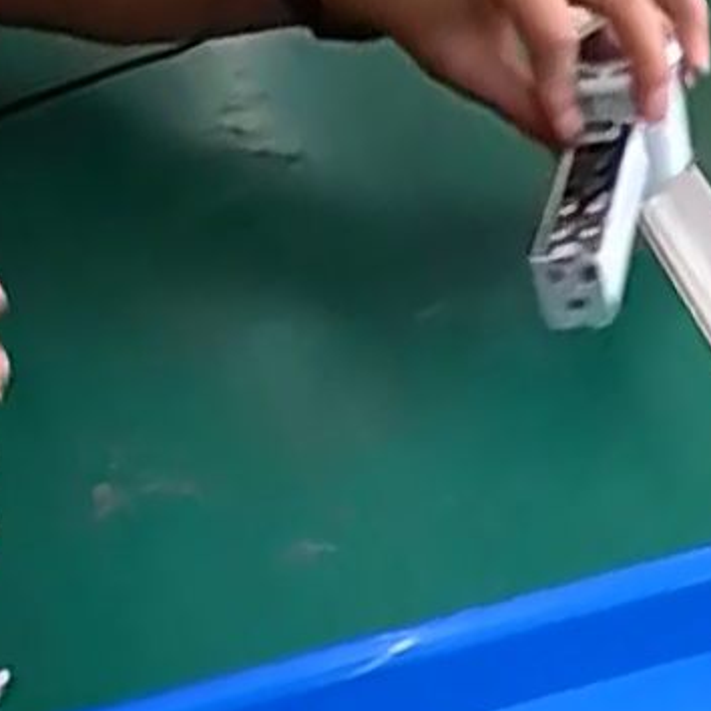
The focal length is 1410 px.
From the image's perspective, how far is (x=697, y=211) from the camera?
2.173 ft

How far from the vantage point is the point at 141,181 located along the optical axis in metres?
0.795

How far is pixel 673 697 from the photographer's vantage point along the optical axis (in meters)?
0.426

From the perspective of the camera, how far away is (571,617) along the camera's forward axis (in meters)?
0.419

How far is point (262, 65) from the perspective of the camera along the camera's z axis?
71.3 centimetres

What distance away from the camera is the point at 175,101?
0.753m

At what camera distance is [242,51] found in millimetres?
711

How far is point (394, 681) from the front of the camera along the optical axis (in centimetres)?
41.6
